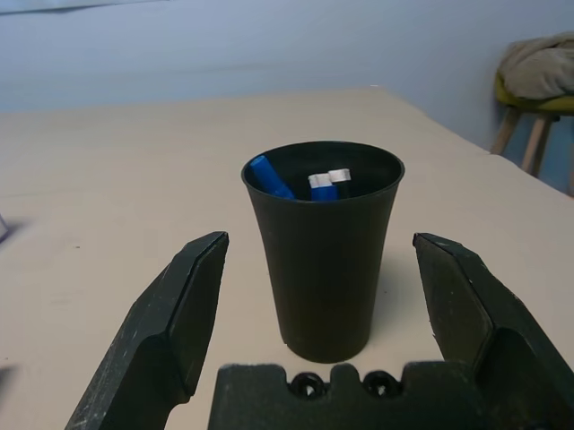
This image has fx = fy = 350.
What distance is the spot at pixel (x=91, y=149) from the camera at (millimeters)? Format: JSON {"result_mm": 626}
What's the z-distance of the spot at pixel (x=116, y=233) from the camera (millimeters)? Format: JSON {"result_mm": 352}
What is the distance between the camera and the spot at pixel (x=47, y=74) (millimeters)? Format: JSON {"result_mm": 1259}
